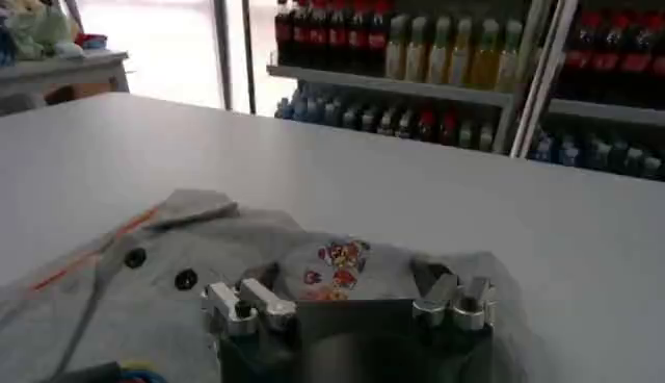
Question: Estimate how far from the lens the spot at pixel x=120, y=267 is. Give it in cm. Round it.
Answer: 26 cm

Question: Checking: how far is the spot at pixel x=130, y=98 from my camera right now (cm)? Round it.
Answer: 66 cm

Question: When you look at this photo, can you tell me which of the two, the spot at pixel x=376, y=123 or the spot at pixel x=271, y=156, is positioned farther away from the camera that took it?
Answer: the spot at pixel x=376, y=123

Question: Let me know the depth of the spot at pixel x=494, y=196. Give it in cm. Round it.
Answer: 38 cm

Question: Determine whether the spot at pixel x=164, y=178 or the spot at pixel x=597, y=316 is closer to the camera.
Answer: the spot at pixel x=597, y=316

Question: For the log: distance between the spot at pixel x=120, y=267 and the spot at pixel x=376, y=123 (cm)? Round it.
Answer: 116 cm

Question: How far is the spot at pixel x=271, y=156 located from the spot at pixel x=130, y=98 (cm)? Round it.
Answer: 40 cm

